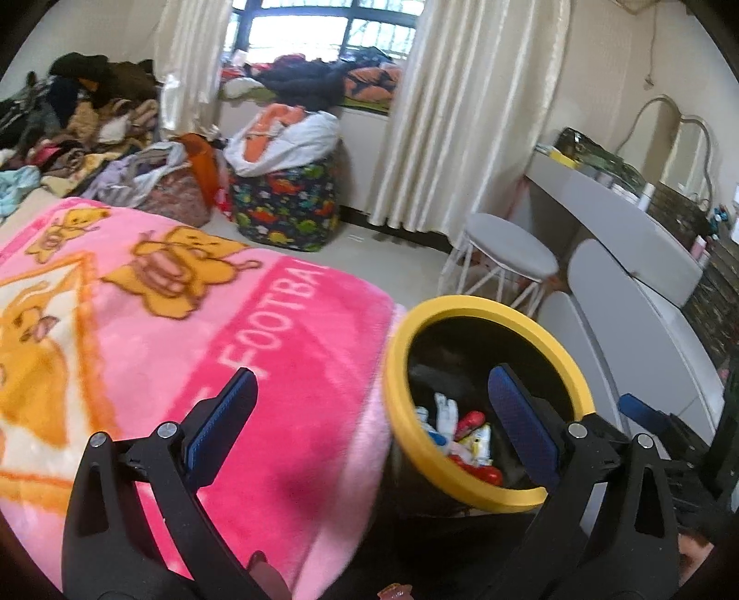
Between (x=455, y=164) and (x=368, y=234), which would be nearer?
(x=455, y=164)

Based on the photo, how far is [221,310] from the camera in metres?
0.287

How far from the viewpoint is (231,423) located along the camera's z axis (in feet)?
0.266

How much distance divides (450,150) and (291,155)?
2.309ft

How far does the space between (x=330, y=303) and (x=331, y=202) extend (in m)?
0.994

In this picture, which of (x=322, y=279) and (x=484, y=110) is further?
(x=484, y=110)

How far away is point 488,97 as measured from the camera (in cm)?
95.3

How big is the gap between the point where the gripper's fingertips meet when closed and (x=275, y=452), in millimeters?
129

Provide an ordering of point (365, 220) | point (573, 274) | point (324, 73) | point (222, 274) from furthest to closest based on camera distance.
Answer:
point (365, 220), point (324, 73), point (573, 274), point (222, 274)

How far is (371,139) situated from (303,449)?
138.8 centimetres

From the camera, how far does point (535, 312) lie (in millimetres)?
855

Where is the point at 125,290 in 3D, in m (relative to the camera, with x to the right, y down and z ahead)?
(-0.288, -0.004, 0.245)

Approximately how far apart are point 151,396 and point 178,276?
0.161 m

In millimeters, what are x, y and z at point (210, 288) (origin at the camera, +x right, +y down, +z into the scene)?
(-190, -6, 304)

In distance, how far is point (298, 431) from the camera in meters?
0.209

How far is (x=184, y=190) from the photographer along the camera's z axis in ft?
3.583

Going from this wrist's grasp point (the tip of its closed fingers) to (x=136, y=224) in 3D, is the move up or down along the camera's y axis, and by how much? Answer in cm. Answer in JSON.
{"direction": "up", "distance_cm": 15.4}

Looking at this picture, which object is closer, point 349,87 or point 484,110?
point 484,110

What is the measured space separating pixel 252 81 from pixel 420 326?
1.675 m

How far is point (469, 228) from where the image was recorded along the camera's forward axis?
82.4 cm

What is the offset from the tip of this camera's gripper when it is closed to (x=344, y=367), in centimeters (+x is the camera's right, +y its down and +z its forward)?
(-2.4, 3.7, 14.3)

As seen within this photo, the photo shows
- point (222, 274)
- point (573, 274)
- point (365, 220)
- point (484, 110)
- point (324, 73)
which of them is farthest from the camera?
point (365, 220)

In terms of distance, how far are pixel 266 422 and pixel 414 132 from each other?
4.016 ft

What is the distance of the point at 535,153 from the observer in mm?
1058

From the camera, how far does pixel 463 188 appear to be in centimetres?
124.1

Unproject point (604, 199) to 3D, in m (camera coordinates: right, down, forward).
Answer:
(0.657, -0.264, 0.557)

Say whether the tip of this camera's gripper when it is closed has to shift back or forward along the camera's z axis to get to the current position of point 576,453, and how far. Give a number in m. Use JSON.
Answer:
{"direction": "back", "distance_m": 0.079}
